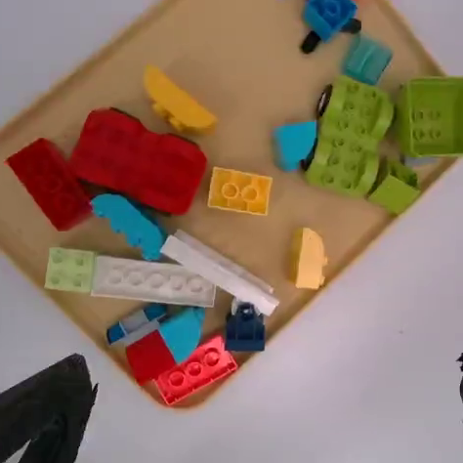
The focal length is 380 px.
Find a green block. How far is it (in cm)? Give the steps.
Pixel: (70, 266)
Opposite edges: (47, 267), (93, 273)
Span in pixels = √((93 - 47)² + (273 - 267)²) = 46 px
Actual span ≈ 3.4 cm
Distance = focal length × actual span / span in pixels = 380 × 3.4 / 46 = 28.1 cm
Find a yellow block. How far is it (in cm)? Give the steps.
Pixel: (175, 105)
Opposite edges: (143, 79), (204, 130)
Span in pixels = √((204 - 143)² + (130 - 79)²) = 80 px
Actual span ≈ 5.8 cm
Distance = focal length × actual span / span in pixels = 380 × 5.8 / 80 = 27.6 cm
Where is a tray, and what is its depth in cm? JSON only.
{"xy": [230, 50], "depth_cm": 32.3}
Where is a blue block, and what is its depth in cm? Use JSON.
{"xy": [324, 14], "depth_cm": 31.2}
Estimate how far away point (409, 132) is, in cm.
30.5
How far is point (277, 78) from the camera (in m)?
0.33
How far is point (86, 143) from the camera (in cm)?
28.3
